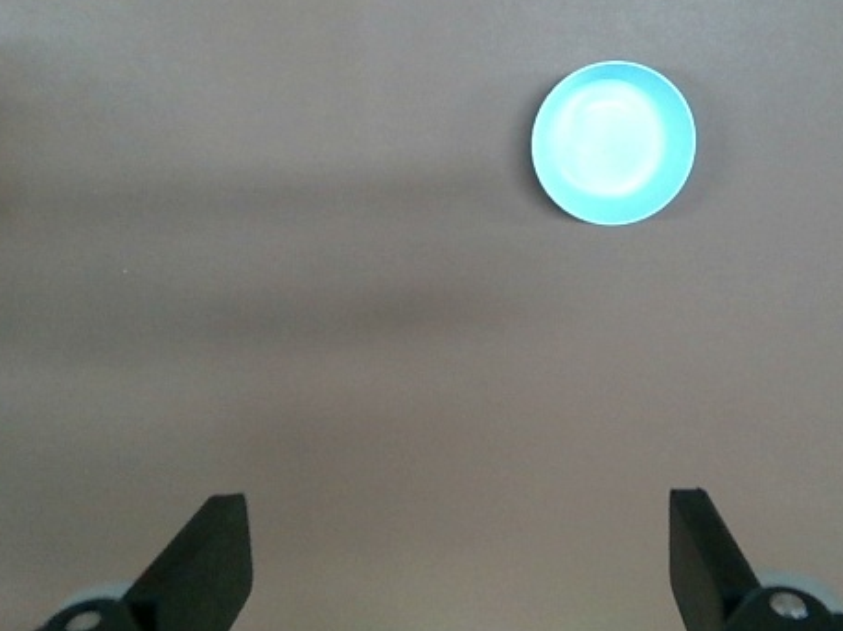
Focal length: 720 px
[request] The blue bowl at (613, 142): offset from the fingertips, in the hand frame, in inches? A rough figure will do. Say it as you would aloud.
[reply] Four inches to the right, four inches up, sixteen inches forward
